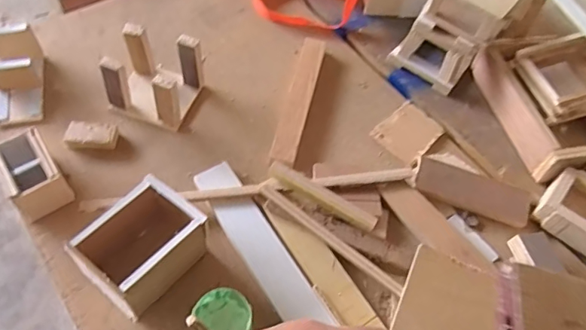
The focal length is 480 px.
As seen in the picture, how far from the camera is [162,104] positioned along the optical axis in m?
0.62

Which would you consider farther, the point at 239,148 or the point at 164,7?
the point at 164,7

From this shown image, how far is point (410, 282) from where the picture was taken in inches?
21.25

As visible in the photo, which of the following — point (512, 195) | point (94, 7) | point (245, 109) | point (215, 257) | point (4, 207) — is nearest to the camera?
point (215, 257)

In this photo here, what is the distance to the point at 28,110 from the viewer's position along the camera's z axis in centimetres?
65.0

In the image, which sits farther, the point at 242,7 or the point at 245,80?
the point at 242,7

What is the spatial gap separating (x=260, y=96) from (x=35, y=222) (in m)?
0.33

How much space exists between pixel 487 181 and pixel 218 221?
1.153ft

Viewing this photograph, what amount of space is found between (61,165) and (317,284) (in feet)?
1.18

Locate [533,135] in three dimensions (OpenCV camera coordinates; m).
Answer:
(0.331, -0.041, 0.662)

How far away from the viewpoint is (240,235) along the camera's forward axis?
0.57 m

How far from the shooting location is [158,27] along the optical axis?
2.518 ft

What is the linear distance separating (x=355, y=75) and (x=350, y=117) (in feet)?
0.29

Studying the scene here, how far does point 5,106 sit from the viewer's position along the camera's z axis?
0.65 meters

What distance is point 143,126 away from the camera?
662 mm

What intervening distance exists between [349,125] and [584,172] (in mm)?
309

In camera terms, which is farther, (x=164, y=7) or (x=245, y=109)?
(x=164, y=7)

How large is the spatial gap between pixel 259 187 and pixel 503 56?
0.44 m

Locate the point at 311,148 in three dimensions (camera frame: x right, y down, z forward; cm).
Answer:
(2.5, -2.3, 64.5)

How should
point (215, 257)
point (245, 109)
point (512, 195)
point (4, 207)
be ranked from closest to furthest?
point (215, 257), point (512, 195), point (245, 109), point (4, 207)

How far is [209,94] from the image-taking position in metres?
0.70

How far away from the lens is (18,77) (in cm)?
65.5

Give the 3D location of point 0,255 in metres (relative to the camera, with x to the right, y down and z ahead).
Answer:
(-0.820, 0.252, 1.351)
